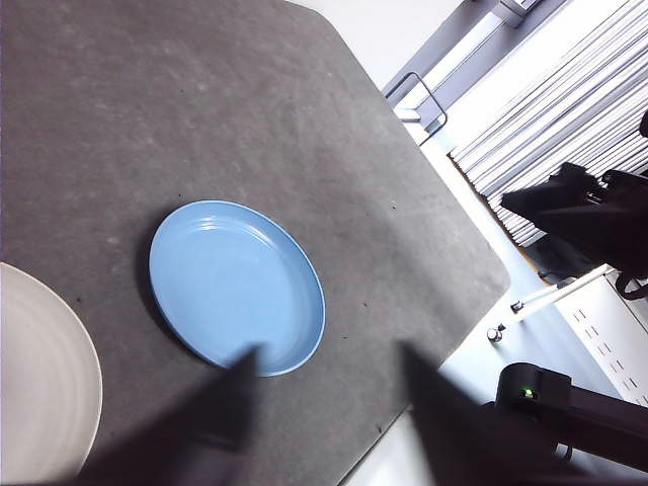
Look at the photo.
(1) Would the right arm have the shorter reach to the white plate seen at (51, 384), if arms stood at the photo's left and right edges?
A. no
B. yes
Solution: A.
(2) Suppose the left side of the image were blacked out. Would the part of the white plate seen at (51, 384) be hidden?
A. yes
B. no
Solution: A.
